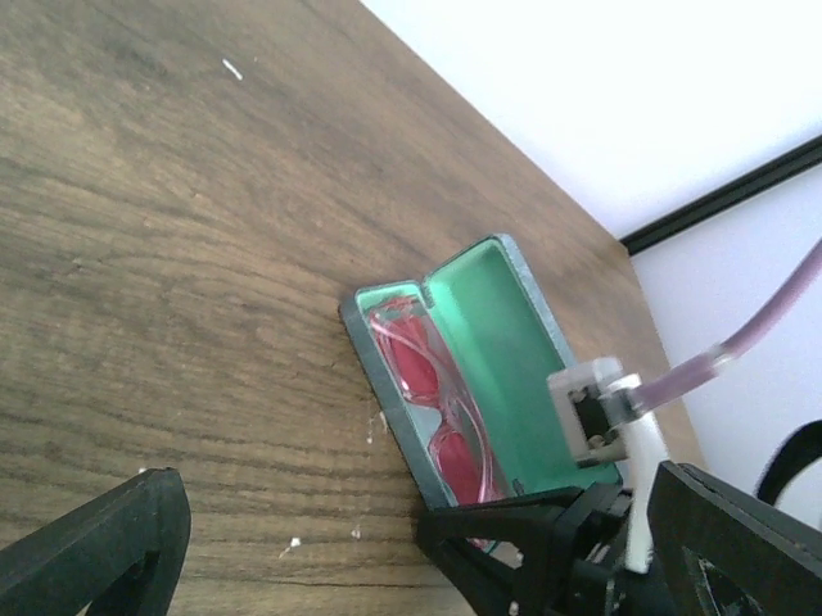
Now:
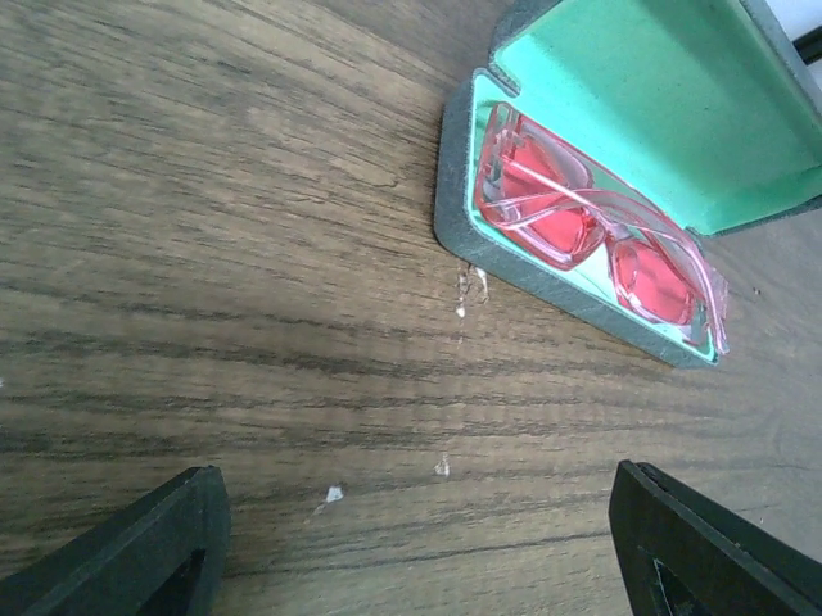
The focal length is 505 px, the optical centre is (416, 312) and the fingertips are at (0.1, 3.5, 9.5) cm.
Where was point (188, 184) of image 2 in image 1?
[226, 372]
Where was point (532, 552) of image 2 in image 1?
[411, 591]
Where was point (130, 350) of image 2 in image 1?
[200, 459]
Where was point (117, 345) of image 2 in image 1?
[194, 456]
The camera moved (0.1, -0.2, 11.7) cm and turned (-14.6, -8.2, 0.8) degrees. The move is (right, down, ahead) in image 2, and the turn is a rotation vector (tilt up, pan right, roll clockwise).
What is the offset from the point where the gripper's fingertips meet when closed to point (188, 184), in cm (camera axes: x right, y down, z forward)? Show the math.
Same point in image 1: (226, 372)
Lens distortion: small
Corrected for the turn = (226, 372) rotated by (14.6, 8.2, -0.8) degrees = (305, 245)
Shift in x = 305 - 188 = 117 px
Pixels from centre = 305 - 416 = -111 px
Depth = (focal length × move right - pixels from centre × move ahead) / shift = (505 × 0.1 - (-111) × 11.7) / 117 = (50.5 - (-1298.7)) / 117 = 1349.2 / 117 = 11.5 cm
Right of the camera = (x - centre x) × depth / focal length = (188 - 416) × 11.5 / 505 = -5.2 cm
Down from the camera = (y - centre y) × depth / focal length = (184 - 312) × 11.5 / 505 = -2.9 cm
From the fingertips = (right, down, depth) - fingertips = (-5.2, -2.9, 11.5) - (0.1, 3.5, 9.5) = (-5.3, -6.4, 2.0) cm
Is that point where the fingertips would close? no
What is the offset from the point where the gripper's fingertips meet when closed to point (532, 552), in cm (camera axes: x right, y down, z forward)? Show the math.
Same point in image 1: (411, 591)
Lens distortion: small
Corrected for the turn = (411, 591) rotated by (14.6, 8.2, -0.8) degrees = (484, 442)
Shift in y = 442 - 552 = -110 px
Pixels from centre = 442 - 312 = 130 px
Depth = (focal length × move down - pixels from centre × move ahead) / shift = (505 × (-0.2) - 130 × 11.7) / (-110) = (-101 - 1521) / (-110) = -1622 / (-110) = 14.7 cm
Right of the camera = (x - centre x) × depth / focal length = (532 - 416) × 14.7 / 505 = 3.4 cm
Down from the camera = (y - centre y) × depth / focal length = (552 - 312) × 14.7 / 505 = 7.0 cm
From the fingertips = (right, down, depth) - fingertips = (3.4, 7.0, 14.7) - (0.1, 3.5, 9.5) = (3.3, 3.5, 5.2) cm
Is that point where the fingertips would close? no
